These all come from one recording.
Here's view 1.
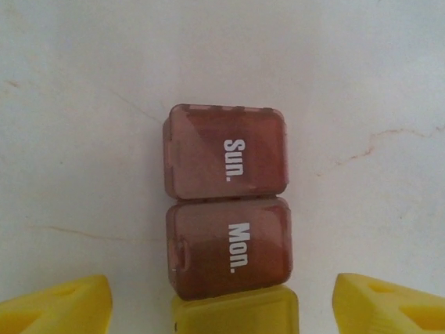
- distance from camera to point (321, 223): 5.2 in
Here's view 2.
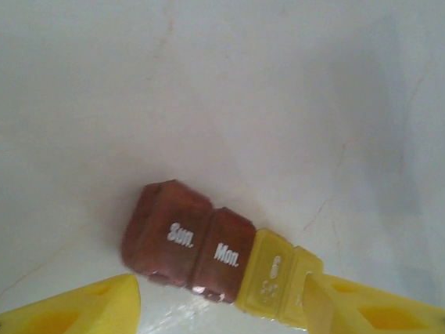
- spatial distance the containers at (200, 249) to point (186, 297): 1.4 in
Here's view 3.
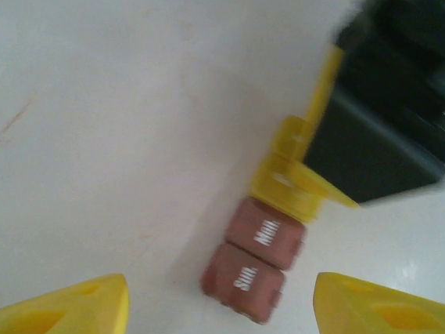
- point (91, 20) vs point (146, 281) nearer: point (146, 281)
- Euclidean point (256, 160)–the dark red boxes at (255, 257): 2.6 in
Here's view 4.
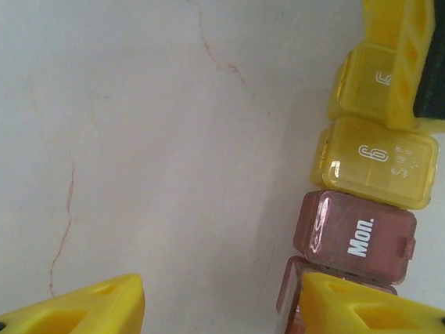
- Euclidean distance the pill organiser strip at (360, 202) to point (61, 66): 7.4 in
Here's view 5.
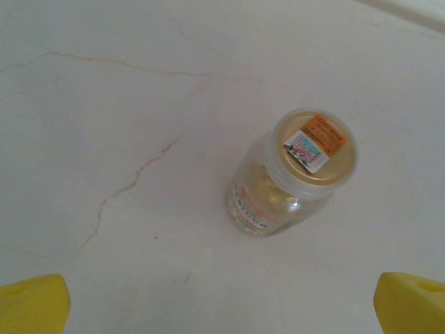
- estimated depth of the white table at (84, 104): 9.0 in
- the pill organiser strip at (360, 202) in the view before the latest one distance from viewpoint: 4.6 in
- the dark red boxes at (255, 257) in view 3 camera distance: 6.3 in
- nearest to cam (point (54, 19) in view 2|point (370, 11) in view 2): point (54, 19) in view 2
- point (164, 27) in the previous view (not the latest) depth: 7.0 in
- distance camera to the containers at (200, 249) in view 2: 5.1 in
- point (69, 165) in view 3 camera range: 7.4 in
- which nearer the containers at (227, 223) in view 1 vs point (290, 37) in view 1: the containers at (227, 223) in view 1
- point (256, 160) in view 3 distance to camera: 8.0 in
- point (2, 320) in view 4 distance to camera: 2.5 in
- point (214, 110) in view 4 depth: 6.4 in
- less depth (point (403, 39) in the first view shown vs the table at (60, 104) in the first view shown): the table at (60, 104) in the first view shown
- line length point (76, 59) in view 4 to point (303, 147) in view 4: 5.8 in
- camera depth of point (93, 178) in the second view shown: 5.0 in
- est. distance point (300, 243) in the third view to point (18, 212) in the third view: 6.4 in
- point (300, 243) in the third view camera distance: 6.5 in
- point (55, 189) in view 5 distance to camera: 8.0 in
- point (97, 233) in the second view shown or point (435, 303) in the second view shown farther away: point (435, 303) in the second view shown
